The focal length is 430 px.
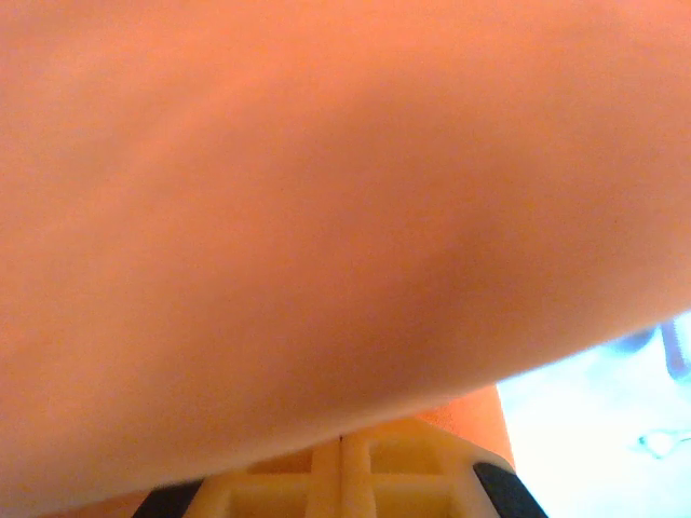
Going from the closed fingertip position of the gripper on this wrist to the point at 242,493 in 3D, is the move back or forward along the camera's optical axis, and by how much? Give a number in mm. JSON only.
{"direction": "back", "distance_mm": 35}

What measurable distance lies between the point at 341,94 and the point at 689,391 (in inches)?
4.85

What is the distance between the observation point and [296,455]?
71mm

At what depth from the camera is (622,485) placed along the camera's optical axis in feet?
0.354

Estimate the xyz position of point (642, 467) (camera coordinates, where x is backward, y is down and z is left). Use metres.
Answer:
(-0.109, 0.053, -0.079)

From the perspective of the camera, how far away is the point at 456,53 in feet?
0.393

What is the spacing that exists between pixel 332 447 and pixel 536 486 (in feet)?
0.224

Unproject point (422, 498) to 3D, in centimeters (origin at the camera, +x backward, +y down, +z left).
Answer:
(-5.9, 3.3, -1.2)

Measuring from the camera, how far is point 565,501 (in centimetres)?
10.6

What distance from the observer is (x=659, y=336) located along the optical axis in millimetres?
114

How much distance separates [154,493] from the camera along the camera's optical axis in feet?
0.186

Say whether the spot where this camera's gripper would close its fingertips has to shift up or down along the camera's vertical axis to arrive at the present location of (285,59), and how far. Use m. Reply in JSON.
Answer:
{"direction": "up", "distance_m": 0.091}

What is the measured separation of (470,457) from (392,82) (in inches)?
3.73

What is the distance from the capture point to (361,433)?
73mm

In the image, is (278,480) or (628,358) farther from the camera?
(628,358)

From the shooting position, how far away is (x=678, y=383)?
0.113m

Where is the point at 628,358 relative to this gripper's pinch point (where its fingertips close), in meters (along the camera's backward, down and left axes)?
(-0.018, -0.009, -0.077)

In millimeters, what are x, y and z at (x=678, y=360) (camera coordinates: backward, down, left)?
(-112, 26, -91)

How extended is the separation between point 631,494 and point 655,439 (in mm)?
16

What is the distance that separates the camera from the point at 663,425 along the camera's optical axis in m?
0.111

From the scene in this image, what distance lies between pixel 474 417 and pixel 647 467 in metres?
0.049

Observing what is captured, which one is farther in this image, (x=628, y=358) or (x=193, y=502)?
(x=628, y=358)

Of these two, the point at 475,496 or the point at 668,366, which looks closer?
the point at 475,496

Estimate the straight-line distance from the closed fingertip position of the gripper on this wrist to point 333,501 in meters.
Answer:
0.038
